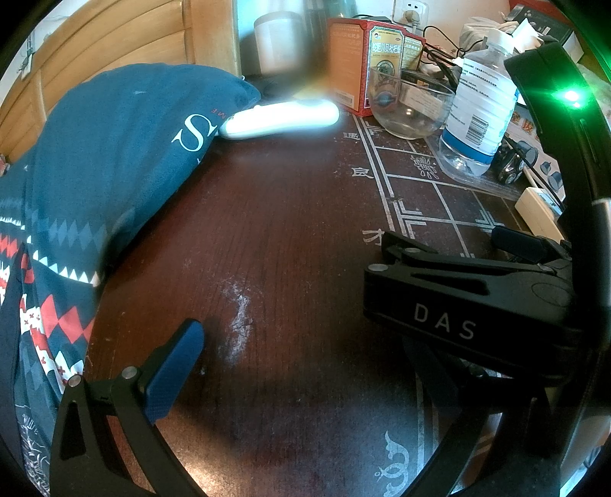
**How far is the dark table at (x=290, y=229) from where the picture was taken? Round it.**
15 centimeters from the camera.

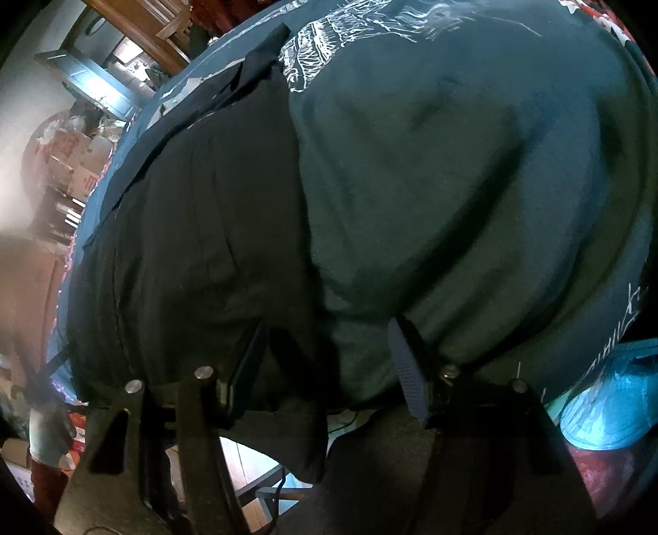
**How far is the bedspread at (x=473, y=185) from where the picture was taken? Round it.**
8 centimeters from the camera.

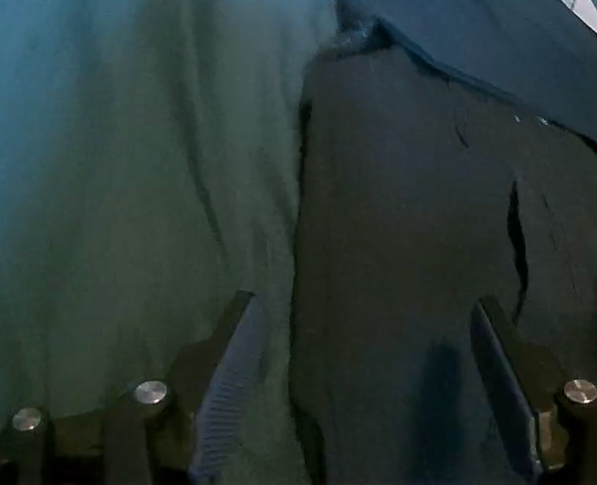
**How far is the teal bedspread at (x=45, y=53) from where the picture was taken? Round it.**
14 centimeters from the camera.

